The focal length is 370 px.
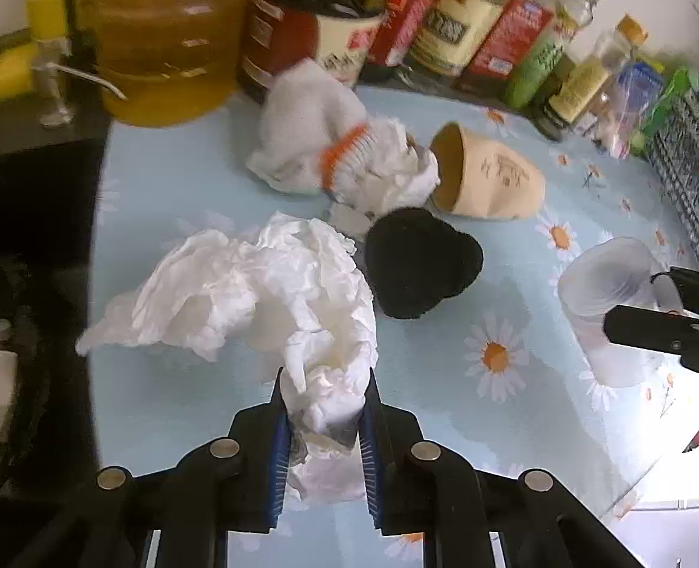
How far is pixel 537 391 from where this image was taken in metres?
0.246

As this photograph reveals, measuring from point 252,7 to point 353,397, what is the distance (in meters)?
0.255

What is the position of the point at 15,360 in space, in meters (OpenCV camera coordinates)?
(-0.239, 0.055, 0.184)

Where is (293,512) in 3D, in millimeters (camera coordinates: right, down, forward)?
(-28, 121, 169)

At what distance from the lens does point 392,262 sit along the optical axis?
20.7 centimetres

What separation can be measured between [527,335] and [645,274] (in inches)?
4.74

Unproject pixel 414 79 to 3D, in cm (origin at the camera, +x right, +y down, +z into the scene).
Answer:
(6.7, -20.4, 33.0)

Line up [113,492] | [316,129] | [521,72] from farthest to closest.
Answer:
[521,72] > [316,129] > [113,492]

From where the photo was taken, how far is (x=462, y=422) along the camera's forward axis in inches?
8.62

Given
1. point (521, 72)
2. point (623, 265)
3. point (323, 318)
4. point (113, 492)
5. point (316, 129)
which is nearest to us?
point (113, 492)

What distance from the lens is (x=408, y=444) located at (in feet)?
0.276

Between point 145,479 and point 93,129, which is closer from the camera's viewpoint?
point 145,479

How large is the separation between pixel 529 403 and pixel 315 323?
0.203 metres

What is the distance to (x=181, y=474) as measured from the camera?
0.067 meters

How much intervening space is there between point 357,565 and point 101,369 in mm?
179

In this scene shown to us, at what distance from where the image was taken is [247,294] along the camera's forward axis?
0.119m

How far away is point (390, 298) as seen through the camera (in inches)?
8.24

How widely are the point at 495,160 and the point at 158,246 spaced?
23.9 cm

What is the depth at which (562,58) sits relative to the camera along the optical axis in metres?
0.328

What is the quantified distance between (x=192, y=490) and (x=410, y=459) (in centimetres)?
4.8

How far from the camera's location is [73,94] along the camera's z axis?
20.6 cm

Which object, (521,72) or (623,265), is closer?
(623,265)

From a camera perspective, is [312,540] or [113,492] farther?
[312,540]
